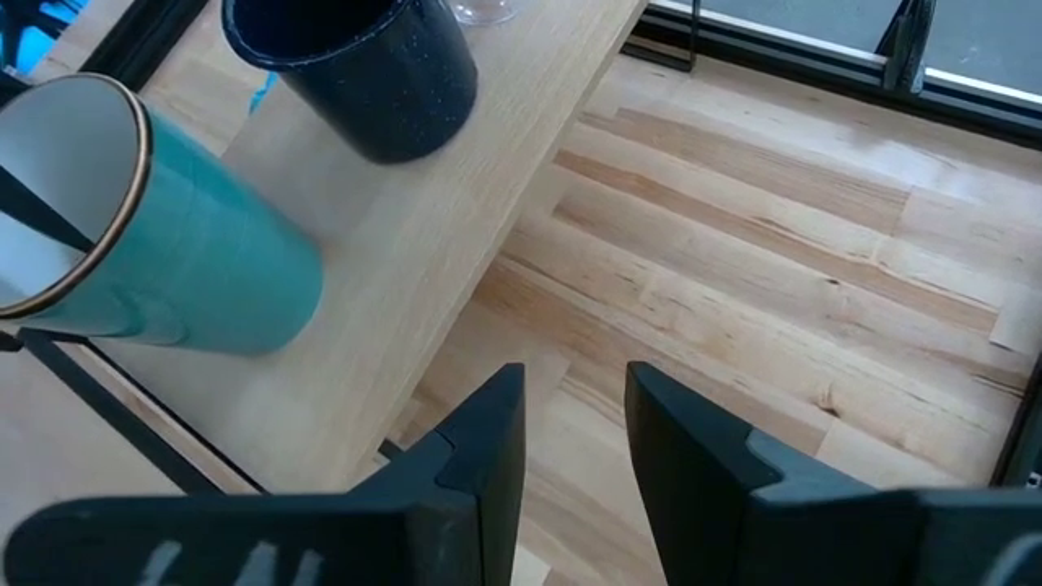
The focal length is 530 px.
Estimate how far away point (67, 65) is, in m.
0.626
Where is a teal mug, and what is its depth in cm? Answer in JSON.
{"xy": [197, 274], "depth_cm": 21.1}
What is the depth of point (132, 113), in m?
0.188
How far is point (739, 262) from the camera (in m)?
0.388
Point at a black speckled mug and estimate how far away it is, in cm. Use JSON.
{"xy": [370, 56], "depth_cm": 21.8}
